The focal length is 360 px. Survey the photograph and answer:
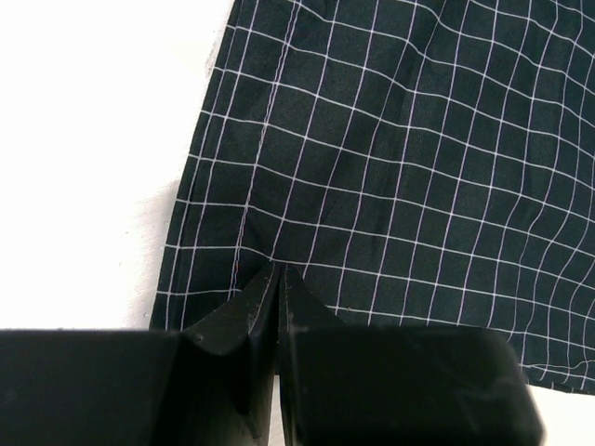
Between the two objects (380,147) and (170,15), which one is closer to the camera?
(170,15)

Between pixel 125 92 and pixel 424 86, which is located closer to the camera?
pixel 125 92

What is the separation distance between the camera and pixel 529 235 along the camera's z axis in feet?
0.587

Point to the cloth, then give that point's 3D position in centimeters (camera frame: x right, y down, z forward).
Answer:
[390,167], at (4.2, -2.6, 15.7)

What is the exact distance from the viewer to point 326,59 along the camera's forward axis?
146 millimetres

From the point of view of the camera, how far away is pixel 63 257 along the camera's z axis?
0.123 metres

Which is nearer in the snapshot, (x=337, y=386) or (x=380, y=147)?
(x=337, y=386)

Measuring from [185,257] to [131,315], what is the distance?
0.029 meters

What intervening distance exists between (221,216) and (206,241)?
11mm

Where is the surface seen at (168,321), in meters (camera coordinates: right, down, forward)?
(-0.045, 0.033, 0.130)

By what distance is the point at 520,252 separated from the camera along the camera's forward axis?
17.8 cm

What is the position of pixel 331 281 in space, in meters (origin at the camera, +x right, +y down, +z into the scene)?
(0.015, 0.022, 0.150)

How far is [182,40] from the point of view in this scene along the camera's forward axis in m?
0.131

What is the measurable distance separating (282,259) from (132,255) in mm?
56

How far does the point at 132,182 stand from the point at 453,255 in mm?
139

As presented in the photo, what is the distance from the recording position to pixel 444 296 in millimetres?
165

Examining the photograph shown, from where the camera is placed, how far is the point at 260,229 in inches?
5.52

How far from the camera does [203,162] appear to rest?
0.132 meters
